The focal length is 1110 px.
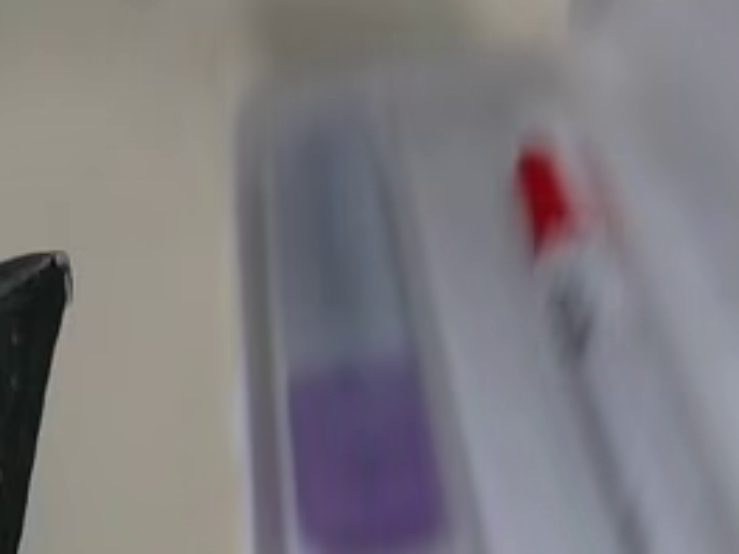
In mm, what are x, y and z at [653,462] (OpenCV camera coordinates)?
(52, 33, 208)

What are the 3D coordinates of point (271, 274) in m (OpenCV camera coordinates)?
(-0.022, -0.001, 0.250)

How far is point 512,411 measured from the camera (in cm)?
22.1

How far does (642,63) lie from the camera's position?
0.240 m

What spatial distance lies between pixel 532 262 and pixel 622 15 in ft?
0.196

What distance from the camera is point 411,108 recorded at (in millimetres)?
281

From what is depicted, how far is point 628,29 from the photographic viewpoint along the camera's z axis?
244mm

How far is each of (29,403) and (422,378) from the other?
0.139 metres

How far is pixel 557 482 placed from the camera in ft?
0.689

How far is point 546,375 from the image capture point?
0.739ft

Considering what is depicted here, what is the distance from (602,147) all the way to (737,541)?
9.8 cm

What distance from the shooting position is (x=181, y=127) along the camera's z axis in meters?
0.288

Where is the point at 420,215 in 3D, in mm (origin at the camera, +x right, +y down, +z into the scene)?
(11, -15, 256)

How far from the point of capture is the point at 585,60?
0.904 feet

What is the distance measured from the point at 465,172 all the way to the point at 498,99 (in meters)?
0.027

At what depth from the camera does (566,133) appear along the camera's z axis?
0.267m

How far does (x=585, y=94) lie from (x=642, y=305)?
0.066m
